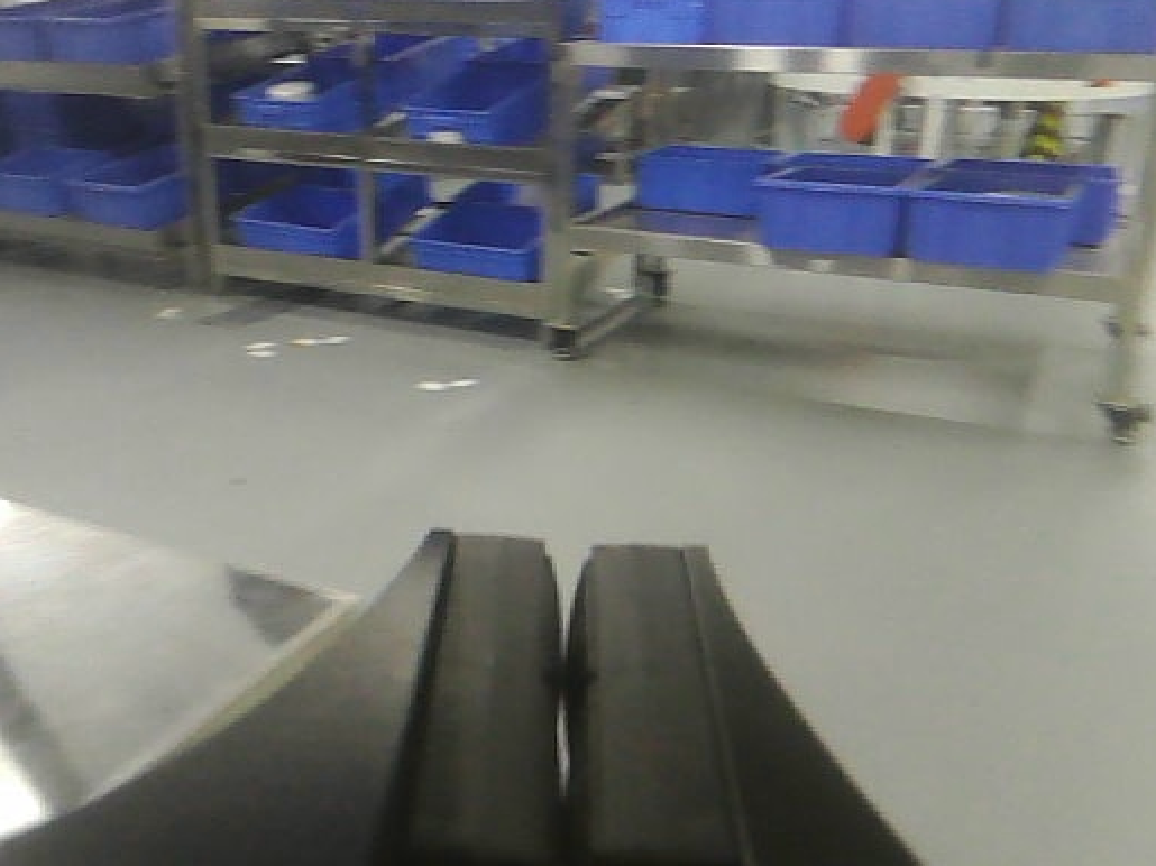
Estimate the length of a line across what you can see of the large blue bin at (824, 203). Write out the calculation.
Physical span ~ 32.2 cm
Edges: (759, 201), (902, 207)
Span in the image = sqrt((902 - 759)**2 + (207 - 201)**2) = 143 px
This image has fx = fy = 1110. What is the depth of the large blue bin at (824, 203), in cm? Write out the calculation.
Depth = focal length * physical span / span in the image = 1110 * 32.2 / 143 = 249.9 cm
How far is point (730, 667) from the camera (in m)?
0.097
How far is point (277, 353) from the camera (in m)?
2.986
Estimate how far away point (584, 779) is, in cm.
8.3
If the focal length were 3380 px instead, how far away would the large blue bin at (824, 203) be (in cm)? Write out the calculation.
Depth = focal length * physical span / span in the image = 3380 * 32.2 / 143 = 761.1 cm
